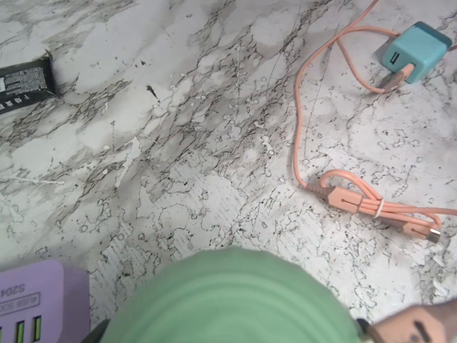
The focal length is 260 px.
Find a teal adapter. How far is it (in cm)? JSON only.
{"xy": [422, 45], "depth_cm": 24.4}
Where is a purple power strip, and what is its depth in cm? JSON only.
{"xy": [37, 294], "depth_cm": 15.2}
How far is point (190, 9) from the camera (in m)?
0.307
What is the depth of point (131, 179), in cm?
21.6
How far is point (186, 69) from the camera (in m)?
0.267
